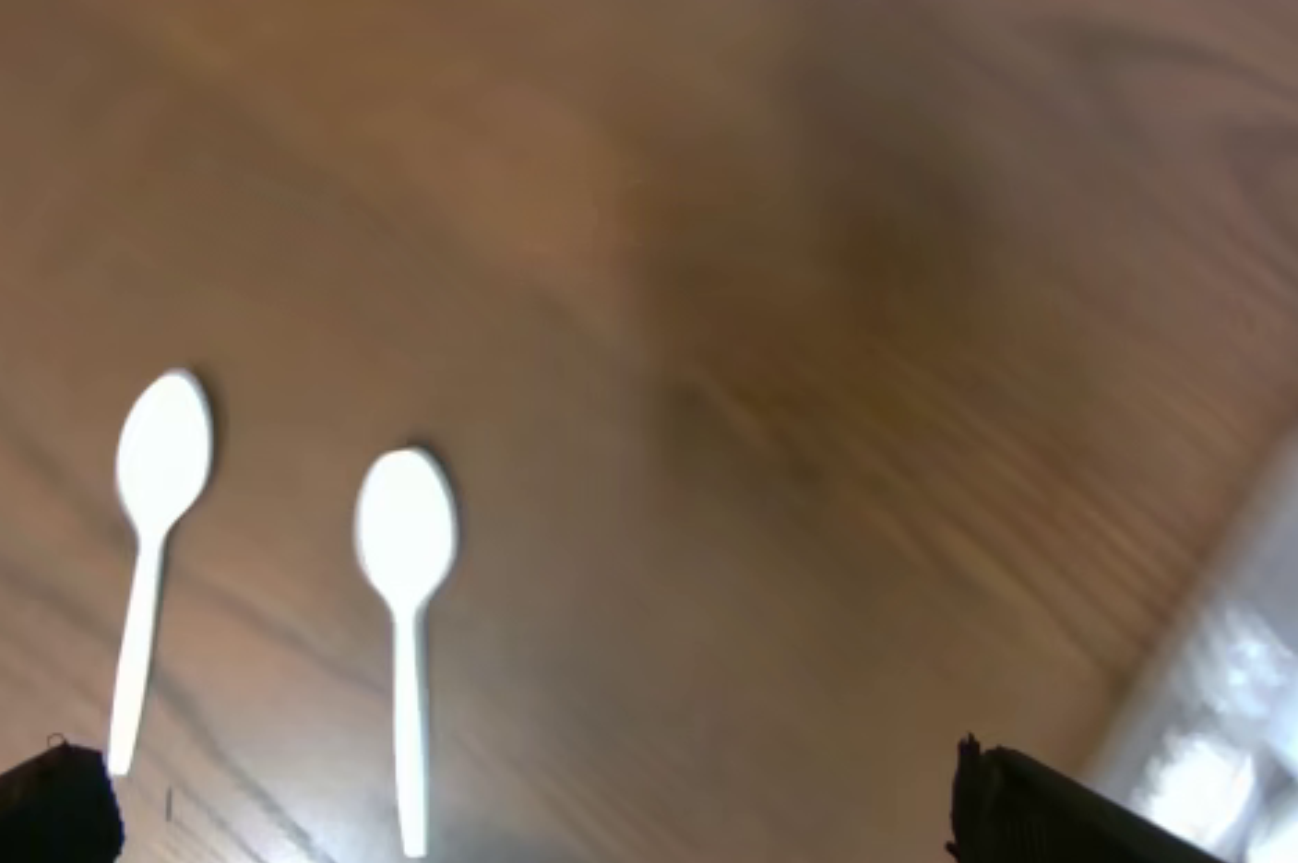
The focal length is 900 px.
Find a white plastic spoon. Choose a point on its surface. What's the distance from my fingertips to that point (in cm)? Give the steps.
Where the fingertips would meet: at (515, 798), depth ≈ 9.5 cm
White plastic spoon: at (402, 504), depth ≈ 38.4 cm
Forward = object depth - fingertip depth = 38.4 - 9.5 = 28.9 cm
Right of the fingertips ≈ -5.1 cm
Down from the fingertips ≈ -2.3 cm
Distance = sqrt(forward^2 + right^2 + down^2) = sqrt(28.9^2 + (-5.1)^2 + (-2.3)^2) = 29.4 cm
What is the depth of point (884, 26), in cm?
42.0
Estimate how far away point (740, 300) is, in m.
0.403
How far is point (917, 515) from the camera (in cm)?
38.6
